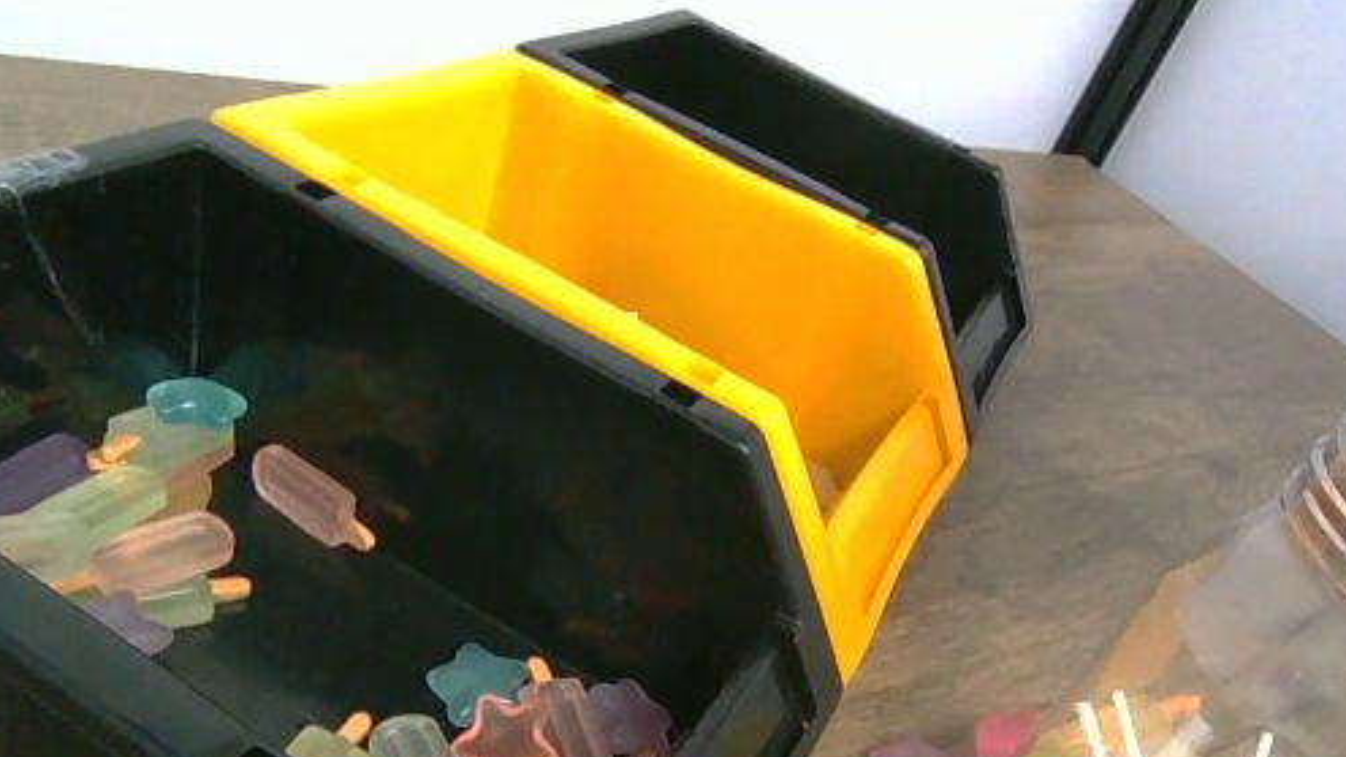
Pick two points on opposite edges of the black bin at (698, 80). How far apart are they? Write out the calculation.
Physical span: about 18.2 cm
Edge pixels: (652, 17), (1023, 334)
Span in pixels = sqrt((1023 - 652)^2 + (334 - 17)^2) = 488 px
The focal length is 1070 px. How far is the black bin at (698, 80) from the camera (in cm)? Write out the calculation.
Distance from the camera = focal length * physical span / span in pixels = 1070 * 18.2 / 488 = 39.9 cm
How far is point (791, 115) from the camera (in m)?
0.409
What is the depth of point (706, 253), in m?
0.317
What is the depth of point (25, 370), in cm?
20.7
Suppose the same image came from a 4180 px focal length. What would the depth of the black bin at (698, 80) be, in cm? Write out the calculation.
Distance from the camera = focal length * physical span / span in pixels = 4180 * 18.2 / 488 = 155.9 cm
